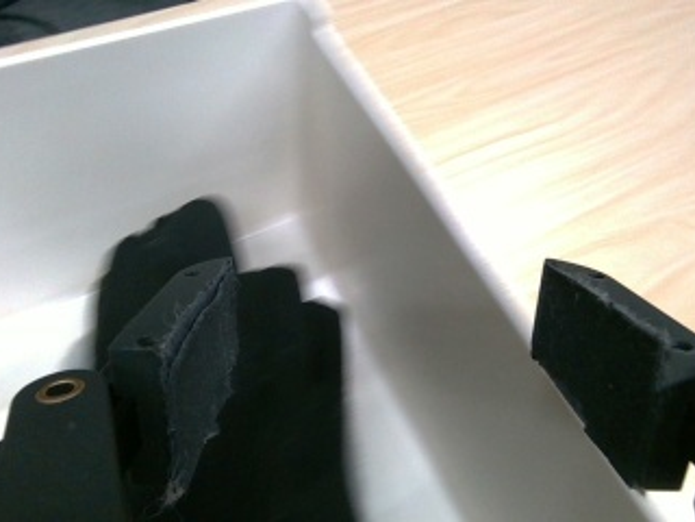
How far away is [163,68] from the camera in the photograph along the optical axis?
0.184 metres

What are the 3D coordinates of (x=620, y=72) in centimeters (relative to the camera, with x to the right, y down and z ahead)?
(23.6, -16.2, 40.6)

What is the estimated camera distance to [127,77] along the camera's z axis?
0.179 metres

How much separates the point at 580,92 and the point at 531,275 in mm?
187

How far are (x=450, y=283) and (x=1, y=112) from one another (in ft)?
0.581

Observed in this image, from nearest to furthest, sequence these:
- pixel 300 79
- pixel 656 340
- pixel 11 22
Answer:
1. pixel 656 340
2. pixel 300 79
3. pixel 11 22

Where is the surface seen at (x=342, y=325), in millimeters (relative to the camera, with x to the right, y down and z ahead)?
(-3, 37, 271)

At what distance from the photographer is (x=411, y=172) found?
179 mm

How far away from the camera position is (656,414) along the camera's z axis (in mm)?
70

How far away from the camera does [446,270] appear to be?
184 mm

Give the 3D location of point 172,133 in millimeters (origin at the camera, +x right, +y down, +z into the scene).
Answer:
(-79, -57, 211)

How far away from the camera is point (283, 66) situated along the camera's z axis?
8.15 inches

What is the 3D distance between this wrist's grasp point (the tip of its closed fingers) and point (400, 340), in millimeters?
134

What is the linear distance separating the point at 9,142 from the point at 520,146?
315mm

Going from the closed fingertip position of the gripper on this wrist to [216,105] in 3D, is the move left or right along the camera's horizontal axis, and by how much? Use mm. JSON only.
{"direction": "left", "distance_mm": 68}

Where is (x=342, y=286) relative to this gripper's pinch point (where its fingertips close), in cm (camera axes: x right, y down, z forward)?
(-1.2, 0.7, 16.6)

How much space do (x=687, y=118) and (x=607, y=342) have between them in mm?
414

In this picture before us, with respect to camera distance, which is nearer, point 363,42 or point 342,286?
point 342,286

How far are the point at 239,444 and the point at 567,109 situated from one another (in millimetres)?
346

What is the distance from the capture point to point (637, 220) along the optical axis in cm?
33.4

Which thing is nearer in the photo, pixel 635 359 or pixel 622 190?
pixel 635 359

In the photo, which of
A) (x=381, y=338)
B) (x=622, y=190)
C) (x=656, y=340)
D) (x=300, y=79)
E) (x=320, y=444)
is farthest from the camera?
(x=622, y=190)

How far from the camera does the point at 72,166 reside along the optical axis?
201 mm

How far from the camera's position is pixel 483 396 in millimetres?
190

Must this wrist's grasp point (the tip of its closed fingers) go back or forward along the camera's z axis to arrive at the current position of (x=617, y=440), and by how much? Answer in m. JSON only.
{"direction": "back", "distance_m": 0.036}

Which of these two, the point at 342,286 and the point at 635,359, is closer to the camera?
the point at 635,359

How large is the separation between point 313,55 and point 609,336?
0.169 m
